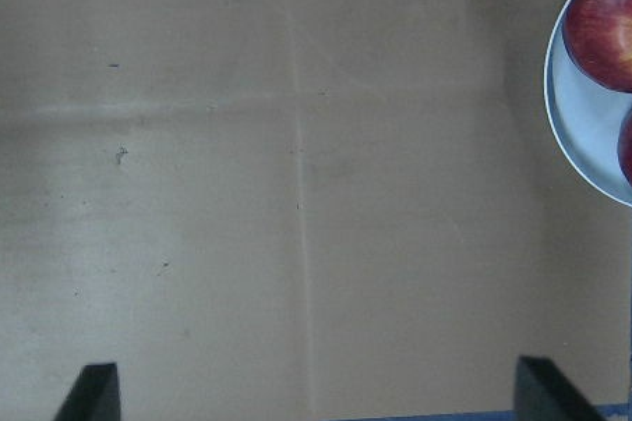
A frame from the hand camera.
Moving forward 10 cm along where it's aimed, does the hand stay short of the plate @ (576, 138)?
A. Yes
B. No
A. Yes
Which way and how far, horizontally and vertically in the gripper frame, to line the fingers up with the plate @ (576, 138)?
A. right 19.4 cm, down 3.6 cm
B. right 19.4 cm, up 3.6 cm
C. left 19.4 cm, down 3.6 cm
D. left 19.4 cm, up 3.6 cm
B. right 19.4 cm, up 3.6 cm
